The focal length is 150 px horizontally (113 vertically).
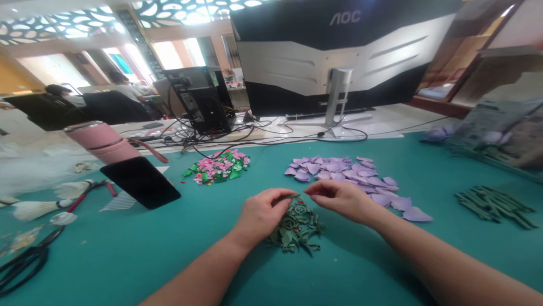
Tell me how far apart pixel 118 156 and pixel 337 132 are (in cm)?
70.8

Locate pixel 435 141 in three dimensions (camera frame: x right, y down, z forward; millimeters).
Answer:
(548, -48, 524)

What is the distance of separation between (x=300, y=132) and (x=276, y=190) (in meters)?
0.51

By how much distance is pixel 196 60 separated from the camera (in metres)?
6.64

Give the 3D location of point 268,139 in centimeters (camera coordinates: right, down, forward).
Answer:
(-1.2, -7.8, 68.1)

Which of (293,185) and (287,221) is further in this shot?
(293,185)

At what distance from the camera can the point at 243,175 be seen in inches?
18.28

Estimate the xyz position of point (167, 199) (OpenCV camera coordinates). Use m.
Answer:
(-0.262, 0.156, 0.377)

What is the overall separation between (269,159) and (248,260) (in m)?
0.36

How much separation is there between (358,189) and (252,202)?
0.552ft

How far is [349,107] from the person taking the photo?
0.92 metres

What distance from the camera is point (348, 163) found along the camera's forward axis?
0.46 m

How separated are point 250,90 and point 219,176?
51.3 cm

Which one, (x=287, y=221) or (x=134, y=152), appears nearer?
(x=287, y=221)

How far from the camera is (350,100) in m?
0.87

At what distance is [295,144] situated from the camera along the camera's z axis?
0.62m

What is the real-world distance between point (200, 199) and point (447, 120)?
2.945ft

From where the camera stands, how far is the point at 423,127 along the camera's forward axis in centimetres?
61.0

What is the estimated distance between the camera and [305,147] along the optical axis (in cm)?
59.6

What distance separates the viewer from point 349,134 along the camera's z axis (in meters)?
0.67
